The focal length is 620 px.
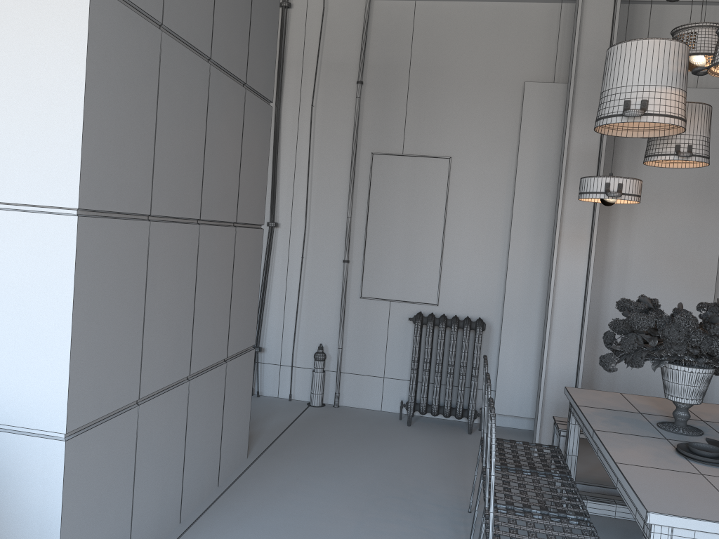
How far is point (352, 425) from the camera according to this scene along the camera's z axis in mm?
5239

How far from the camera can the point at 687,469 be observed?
8.03 ft

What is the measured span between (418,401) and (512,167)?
2.26 m

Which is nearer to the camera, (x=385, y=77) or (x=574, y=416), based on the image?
(x=574, y=416)

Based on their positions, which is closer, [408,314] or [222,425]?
[222,425]

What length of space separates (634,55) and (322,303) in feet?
11.8

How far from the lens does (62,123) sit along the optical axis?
222 cm

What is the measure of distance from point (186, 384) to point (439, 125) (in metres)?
3.39

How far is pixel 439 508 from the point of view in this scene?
376cm

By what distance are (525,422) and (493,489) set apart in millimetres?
3468

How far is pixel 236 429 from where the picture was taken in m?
4.04

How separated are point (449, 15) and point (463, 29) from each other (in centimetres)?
17

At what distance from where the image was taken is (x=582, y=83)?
15.5 feet

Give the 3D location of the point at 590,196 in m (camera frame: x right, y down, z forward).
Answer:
(1.25, -0.39, 3.36)

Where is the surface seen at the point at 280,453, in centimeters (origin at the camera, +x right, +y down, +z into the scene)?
(-57, 132, 447)

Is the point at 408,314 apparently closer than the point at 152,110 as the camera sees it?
No

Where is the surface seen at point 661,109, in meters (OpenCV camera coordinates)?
(1.38, -0.73, 2.85)

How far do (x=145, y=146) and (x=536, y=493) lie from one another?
236 centimetres

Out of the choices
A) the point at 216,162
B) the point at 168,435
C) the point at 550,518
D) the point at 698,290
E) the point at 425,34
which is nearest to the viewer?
the point at 550,518

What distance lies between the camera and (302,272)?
5828 millimetres

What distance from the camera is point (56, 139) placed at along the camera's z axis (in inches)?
87.5

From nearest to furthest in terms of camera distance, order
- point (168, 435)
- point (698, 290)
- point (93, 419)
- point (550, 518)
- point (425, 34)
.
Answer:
point (93, 419), point (550, 518), point (168, 435), point (698, 290), point (425, 34)

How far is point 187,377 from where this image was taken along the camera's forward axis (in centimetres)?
327
